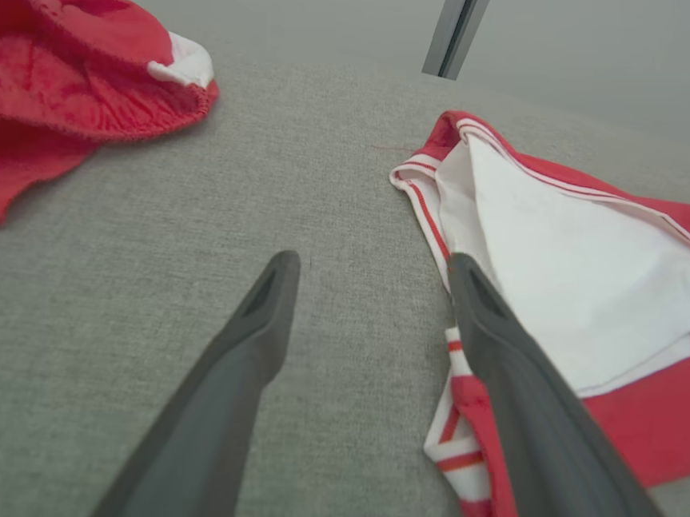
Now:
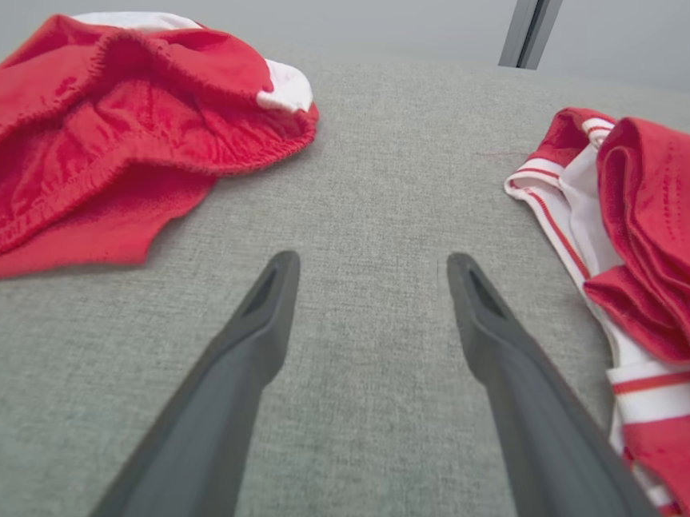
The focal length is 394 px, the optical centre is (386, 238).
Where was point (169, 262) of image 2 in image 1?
[32, 225]
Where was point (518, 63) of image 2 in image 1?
[440, 72]
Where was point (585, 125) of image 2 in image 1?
[458, 125]
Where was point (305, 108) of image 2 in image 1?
[202, 84]
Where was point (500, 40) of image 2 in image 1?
[423, 47]
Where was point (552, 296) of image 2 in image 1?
[415, 276]
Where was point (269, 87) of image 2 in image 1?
[167, 60]
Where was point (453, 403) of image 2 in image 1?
[308, 368]
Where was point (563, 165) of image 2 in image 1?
[440, 160]
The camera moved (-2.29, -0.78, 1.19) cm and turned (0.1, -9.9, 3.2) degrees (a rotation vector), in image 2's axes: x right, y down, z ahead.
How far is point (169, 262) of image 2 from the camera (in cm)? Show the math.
Match in image 1: (32, 225)
Lens distortion: too large to triangulate
Depth by eye ≈ 15.7 cm
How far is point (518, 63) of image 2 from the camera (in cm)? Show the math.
Match in image 1: (440, 72)
Lens distortion: small
Corrected for the turn = (440, 72) rotated by (-0.1, 9.9, -3.2) degrees = (502, 62)
Parallax in x = 502 − 518 = -16 px
Pixels from centre = 502 − 386 = 116 px
Depth = (focal length × move right − pixels from centre × move ahead) / parallax = (394 × (-2.29) − 116 × 1.19) / (-16) = (-902.26 − 138.04) / (-16) = -1040.3 / (-16) = 65.0 cm
